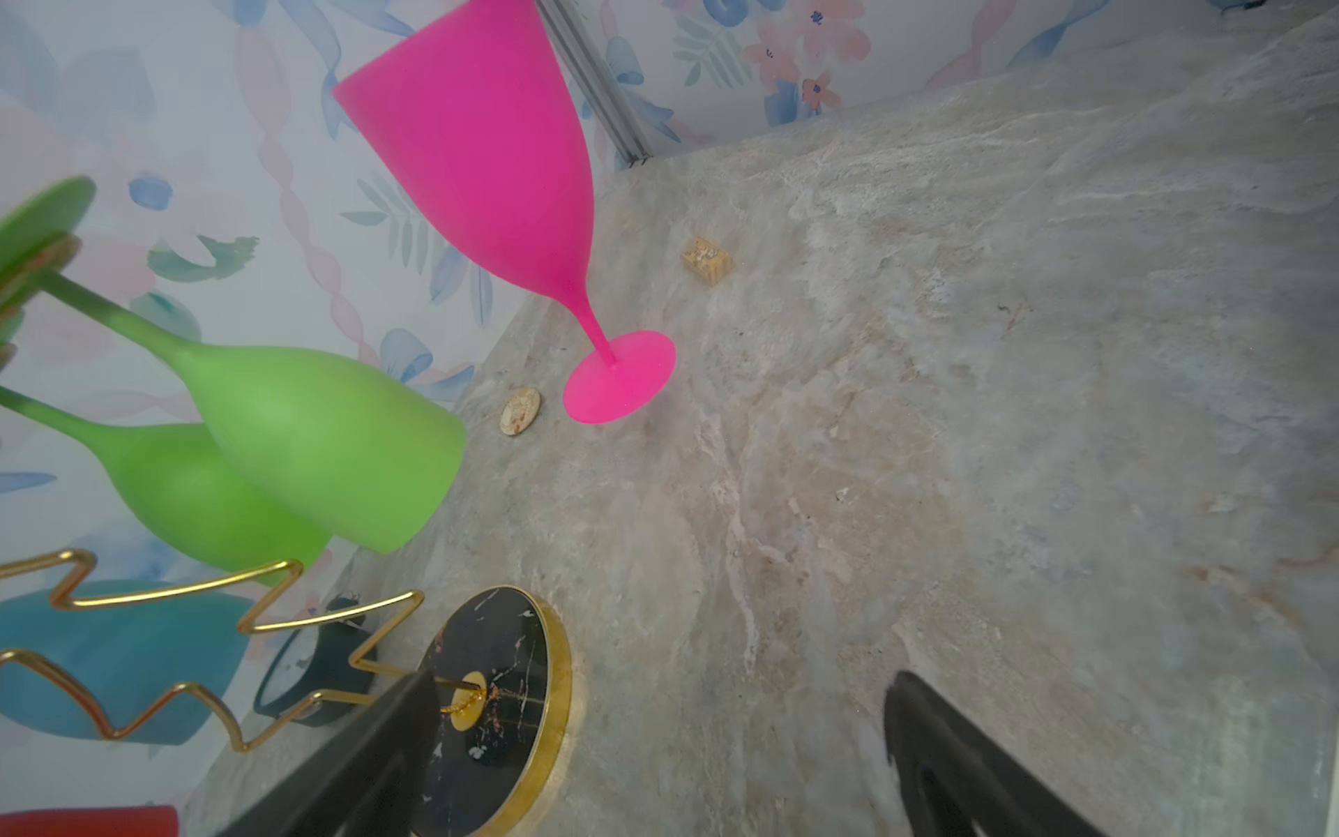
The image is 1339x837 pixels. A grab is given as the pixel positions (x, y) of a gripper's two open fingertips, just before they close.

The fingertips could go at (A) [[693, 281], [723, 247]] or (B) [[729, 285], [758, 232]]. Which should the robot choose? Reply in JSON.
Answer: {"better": "A", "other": "misses"}

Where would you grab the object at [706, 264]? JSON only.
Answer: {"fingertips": [[690, 282], [726, 246]]}

